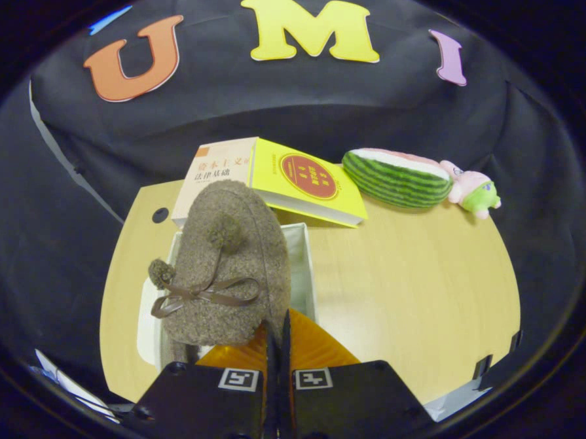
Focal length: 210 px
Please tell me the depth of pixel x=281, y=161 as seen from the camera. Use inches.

Roughly 16.2 inches.

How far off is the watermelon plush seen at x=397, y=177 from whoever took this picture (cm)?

Roughly 40.7 centimeters.

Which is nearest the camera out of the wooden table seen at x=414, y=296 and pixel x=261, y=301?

Pixel x=261, y=301.

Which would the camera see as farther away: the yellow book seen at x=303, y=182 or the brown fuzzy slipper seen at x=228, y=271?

The yellow book.

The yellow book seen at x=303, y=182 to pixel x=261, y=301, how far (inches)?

Roughly 12.7 inches.

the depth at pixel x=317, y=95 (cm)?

Roughly 48.6 centimeters.

